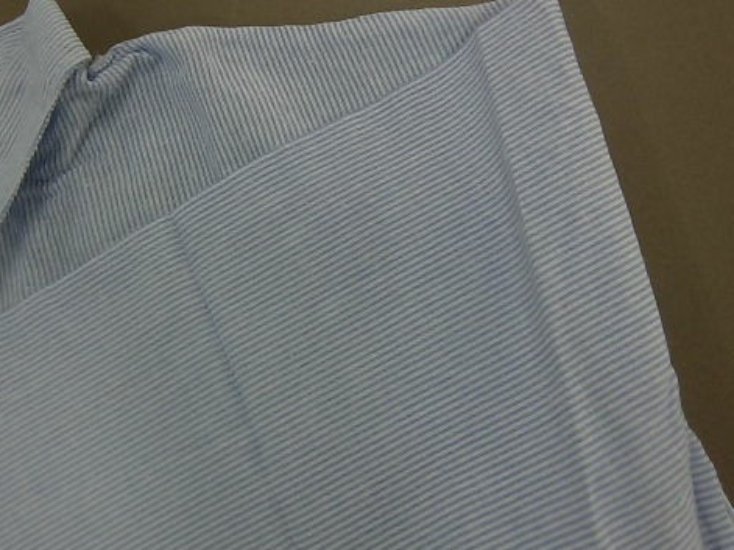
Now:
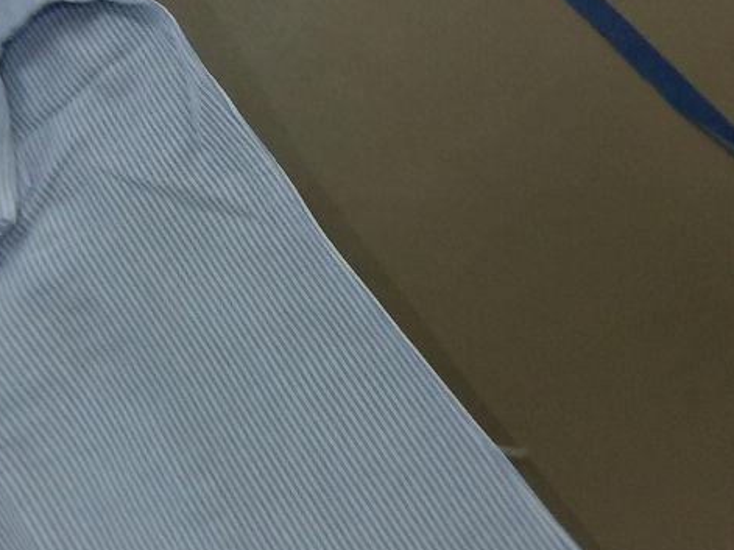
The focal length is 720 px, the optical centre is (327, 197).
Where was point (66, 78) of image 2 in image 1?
out of view
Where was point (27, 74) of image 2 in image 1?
out of view
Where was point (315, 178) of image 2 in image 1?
out of view
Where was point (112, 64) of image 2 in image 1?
out of view
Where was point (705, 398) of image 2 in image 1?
out of view
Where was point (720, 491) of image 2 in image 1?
out of view
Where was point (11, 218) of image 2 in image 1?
out of view
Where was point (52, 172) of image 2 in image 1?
out of view
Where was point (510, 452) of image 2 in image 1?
out of view
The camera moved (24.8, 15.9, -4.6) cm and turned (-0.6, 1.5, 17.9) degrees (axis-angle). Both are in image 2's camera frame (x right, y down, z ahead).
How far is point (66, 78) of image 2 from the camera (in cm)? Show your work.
Same point in image 1: out of view, so can't triangulate
Depth: about 28.6 cm
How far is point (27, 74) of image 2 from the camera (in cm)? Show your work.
Same point in image 1: out of view, so can't triangulate
Depth: about 28.8 cm
